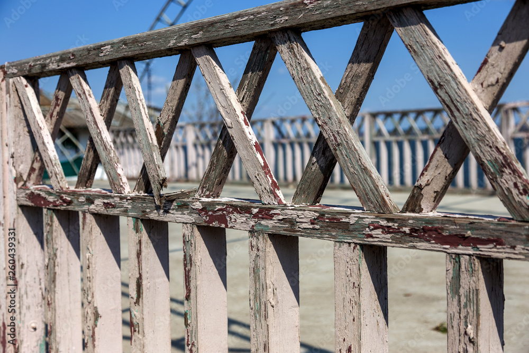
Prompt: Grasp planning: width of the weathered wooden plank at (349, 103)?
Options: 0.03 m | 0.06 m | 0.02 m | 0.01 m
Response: 0.06 m

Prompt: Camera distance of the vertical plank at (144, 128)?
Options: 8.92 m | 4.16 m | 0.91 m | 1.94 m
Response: 1.94 m

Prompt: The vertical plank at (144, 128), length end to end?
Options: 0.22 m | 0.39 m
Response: 0.39 m

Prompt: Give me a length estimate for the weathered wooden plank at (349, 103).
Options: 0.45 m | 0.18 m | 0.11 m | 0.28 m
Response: 0.45 m

